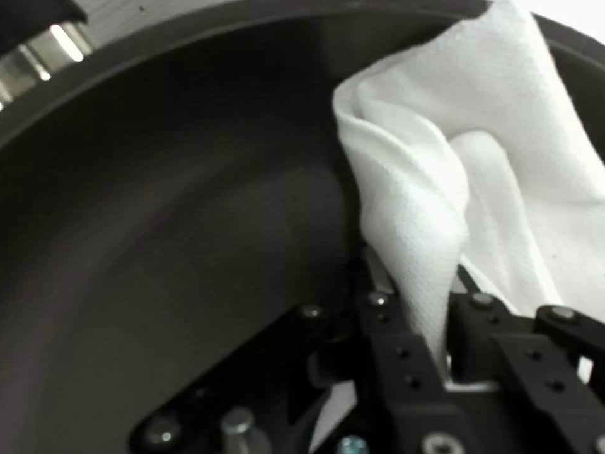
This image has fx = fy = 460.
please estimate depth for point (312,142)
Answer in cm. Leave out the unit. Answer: 16.5
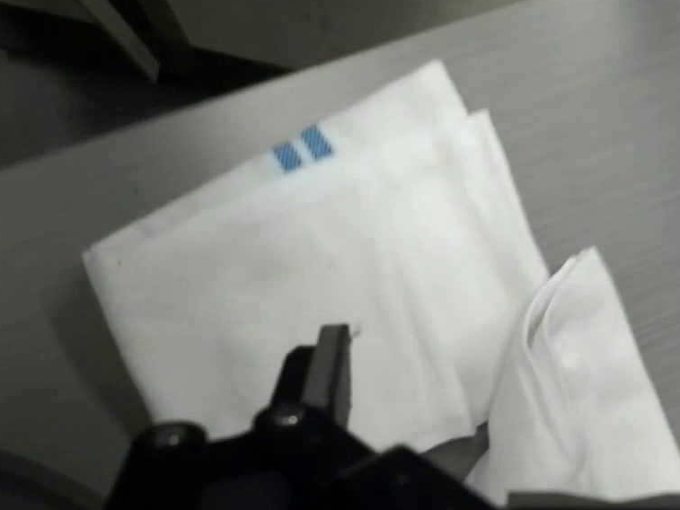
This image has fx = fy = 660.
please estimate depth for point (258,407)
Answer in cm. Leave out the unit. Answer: 30.9
